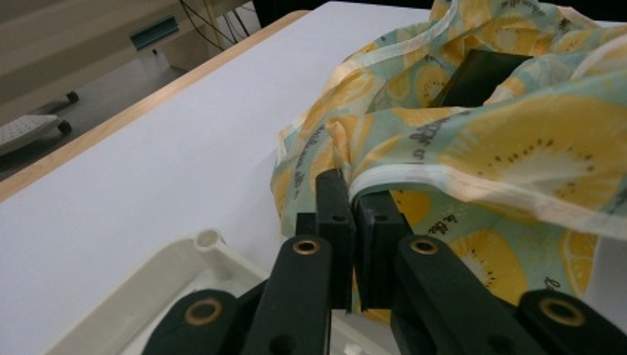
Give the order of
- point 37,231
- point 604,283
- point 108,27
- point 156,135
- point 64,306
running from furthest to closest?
point 108,27 > point 156,135 > point 37,231 > point 64,306 > point 604,283

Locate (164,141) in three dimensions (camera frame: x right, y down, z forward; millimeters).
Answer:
(-154, -37, 335)

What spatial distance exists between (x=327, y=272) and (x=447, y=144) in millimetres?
65

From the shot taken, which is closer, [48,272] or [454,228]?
[454,228]

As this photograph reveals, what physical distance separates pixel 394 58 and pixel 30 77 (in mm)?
1330

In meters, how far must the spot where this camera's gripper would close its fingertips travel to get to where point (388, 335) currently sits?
0.103

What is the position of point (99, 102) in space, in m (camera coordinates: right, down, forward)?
(-1.122, -0.392, 1.679)

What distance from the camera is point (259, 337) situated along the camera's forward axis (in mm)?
50

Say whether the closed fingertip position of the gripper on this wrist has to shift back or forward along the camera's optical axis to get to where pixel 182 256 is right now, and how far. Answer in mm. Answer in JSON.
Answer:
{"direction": "forward", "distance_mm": 88}

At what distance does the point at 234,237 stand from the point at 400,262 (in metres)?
0.183

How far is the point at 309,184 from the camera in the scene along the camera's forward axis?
15.2cm

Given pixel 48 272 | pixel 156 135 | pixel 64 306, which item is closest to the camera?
pixel 64 306

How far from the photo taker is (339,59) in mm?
406

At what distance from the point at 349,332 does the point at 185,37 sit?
5.853 feet

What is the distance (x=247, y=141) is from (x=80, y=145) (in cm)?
23.1

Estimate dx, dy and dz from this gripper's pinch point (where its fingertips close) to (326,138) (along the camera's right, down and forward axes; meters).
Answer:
(-0.004, -0.026, 0.052)

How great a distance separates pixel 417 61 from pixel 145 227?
0.792 ft

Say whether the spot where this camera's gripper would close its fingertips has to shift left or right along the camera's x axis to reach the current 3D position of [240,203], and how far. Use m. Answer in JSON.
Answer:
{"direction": "left", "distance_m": 0.069}

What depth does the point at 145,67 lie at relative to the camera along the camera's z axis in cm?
191.3

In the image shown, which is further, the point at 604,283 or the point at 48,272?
the point at 48,272

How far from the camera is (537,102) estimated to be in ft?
0.302

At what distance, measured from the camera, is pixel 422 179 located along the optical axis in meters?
0.099

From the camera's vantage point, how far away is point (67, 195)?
0.970ft

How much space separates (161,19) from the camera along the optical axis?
128.3cm

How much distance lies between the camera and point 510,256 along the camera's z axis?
0.139 m

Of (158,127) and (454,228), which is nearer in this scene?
(454,228)

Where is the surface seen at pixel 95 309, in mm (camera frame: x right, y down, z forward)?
(-117, 72, 171)
